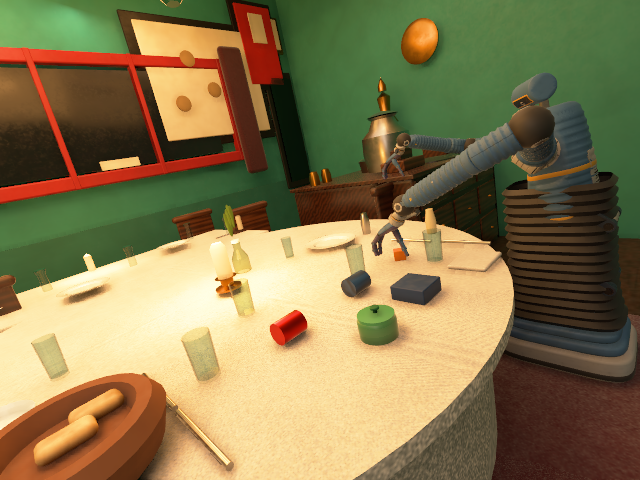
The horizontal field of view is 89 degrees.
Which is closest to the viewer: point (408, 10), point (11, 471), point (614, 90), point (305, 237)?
point (11, 471)

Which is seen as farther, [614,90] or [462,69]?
[462,69]

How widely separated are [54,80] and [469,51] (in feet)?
13.29

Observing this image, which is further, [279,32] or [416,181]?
[279,32]

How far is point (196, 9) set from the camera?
13.313ft

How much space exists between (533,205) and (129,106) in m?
3.83

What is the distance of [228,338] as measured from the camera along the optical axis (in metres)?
1.07

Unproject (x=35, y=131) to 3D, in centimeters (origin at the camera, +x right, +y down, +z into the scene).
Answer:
(-258.7, -98.6, 297.1)

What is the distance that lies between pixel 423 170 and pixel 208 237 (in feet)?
6.61

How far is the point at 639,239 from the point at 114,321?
157.99 inches

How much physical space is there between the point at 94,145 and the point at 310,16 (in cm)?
328.6

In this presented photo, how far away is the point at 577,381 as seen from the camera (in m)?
1.53

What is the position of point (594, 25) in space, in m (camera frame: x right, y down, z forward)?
(2.254, -1.761, 2.682)

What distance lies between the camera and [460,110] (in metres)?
3.59

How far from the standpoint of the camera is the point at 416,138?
201.2 cm

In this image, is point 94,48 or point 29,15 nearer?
point 29,15

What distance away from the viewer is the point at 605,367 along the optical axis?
1.47m

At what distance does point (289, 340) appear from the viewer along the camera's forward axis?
95.2 cm

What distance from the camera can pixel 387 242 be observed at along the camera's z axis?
1737 mm

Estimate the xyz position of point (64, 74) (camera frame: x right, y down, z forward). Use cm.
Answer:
(-242.6, -157.2, 310.3)

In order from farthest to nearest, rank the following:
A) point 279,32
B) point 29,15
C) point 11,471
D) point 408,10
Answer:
point 279,32
point 408,10
point 29,15
point 11,471

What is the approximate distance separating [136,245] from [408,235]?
3127 millimetres

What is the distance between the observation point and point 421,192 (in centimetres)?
116.7
